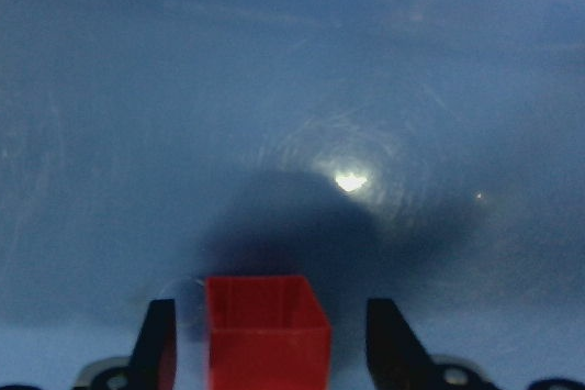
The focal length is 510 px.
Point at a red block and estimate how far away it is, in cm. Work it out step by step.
Pixel: (269, 323)
Edges: (210, 337), (330, 337)
Span in pixels = 330 − 210 = 120 px
Real span ≈ 3.1 cm
Depth = focal length × real span ÷ span in pixels = 510 × 3.1 ÷ 120 = 13.2 cm
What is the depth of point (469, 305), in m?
0.17
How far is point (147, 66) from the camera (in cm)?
14.7
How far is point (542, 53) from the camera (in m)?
0.16
